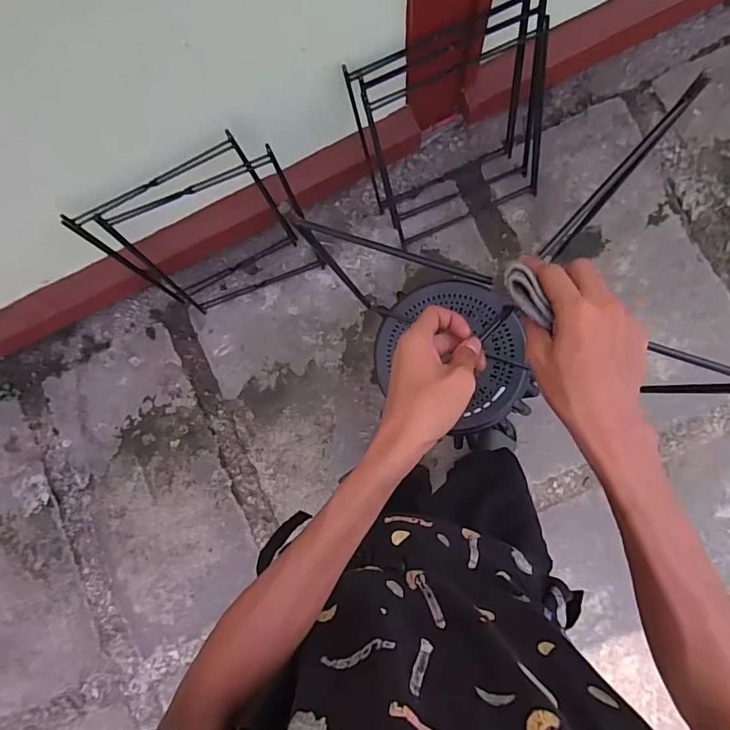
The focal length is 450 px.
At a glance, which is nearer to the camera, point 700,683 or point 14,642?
point 700,683

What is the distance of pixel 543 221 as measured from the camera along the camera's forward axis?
4.810 ft

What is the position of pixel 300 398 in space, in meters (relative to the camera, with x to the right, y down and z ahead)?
(-0.209, 0.109, 1.455)

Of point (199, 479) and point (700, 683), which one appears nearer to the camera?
point (700, 683)

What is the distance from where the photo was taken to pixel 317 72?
106.6 centimetres

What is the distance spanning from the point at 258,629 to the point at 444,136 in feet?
5.10

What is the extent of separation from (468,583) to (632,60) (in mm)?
1759

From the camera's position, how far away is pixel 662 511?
31.6 cm

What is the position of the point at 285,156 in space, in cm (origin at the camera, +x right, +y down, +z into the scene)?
(-20.8, -54.7, 118.5)

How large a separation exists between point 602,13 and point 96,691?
278.8 cm

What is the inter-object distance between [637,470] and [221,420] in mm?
1352

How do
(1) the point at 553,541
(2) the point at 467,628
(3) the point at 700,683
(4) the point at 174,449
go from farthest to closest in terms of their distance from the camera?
1. (4) the point at 174,449
2. (1) the point at 553,541
3. (2) the point at 467,628
4. (3) the point at 700,683

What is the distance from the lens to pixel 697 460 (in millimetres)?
1345

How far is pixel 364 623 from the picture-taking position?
14.07 inches

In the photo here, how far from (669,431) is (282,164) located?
136.9 centimetres

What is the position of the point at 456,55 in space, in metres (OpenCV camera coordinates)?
(0.223, -0.755, 1.108)

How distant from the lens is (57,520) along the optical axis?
4.836 feet

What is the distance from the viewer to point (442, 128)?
4.852ft

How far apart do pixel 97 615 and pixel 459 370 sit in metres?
1.65

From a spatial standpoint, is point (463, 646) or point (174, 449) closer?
point (463, 646)

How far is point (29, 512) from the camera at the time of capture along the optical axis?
1475 millimetres

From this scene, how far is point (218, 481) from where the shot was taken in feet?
4.81

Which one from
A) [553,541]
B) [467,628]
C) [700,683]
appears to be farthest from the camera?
[553,541]
